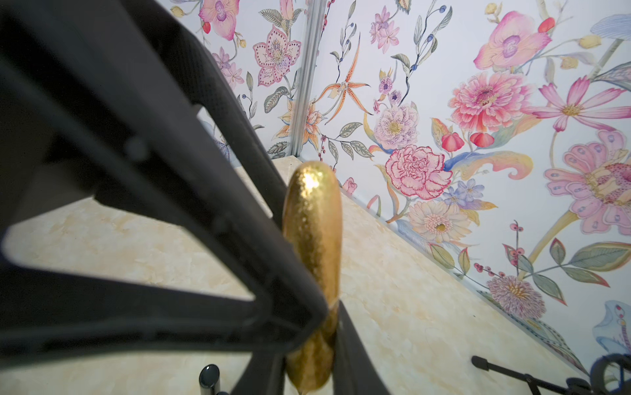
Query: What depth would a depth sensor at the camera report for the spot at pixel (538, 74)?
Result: 37.5 cm
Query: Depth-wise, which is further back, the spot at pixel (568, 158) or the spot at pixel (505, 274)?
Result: the spot at pixel (505, 274)
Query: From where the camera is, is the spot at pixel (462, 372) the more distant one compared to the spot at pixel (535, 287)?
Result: no
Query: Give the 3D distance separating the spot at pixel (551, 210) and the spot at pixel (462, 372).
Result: 31.2 cm
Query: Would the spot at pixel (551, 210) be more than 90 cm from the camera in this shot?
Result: no
